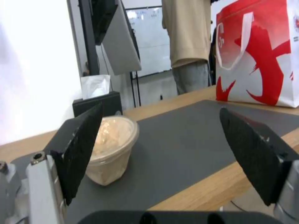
range the surface at (10, 58) to the surface at (85, 13) = 15.7 inches
farther target (the surface at (122, 173), the surface at (286, 110)) = The surface at (286, 110)
line length the surface at (43, 174) to the surface at (62, 171) = 0.5 inches
the surface at (62, 171) vs the surface at (85, 13) nearer = The surface at (62, 171)
